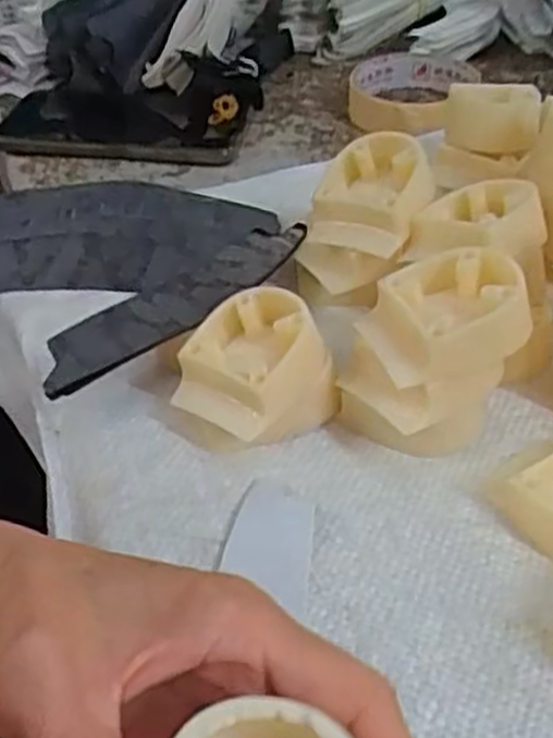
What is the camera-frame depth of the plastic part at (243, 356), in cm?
34.2
